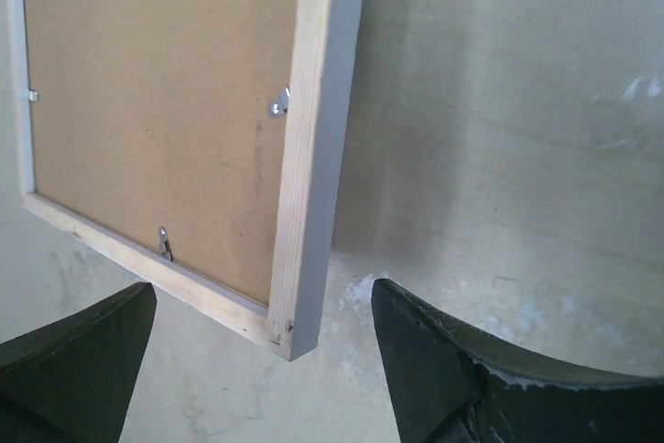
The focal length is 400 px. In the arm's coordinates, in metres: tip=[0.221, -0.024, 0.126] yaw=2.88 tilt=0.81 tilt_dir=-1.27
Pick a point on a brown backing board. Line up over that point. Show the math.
Brown backing board: pixel (160, 74)
Where the gripper would land: (284, 280)
Offset right in the image ≈ -0.102 m
Offset up in the image ≈ 0.096 m
Image right, in the arm's axes = (cos(yaw), sin(yaw)) = (cos(2.88), sin(2.88)) = (-0.966, 0.259)
Image up, in the arm's axes = (-sin(yaw), cos(yaw)) = (-0.259, -0.966)
Move = offset right × image right + offset up × image up = -0.102 × (-0.966, 0.259) + 0.096 × (-0.259, -0.966) = (0.074, -0.119) m
Target = tip + move = (0.221, -0.024) + (0.074, -0.119) = (0.295, -0.143) m
Distance to move = √(0.074² + (-0.119)²) = 0.140 m
Already lined up (within 0.02 m)? 0.140 ≥ 0.02, so no
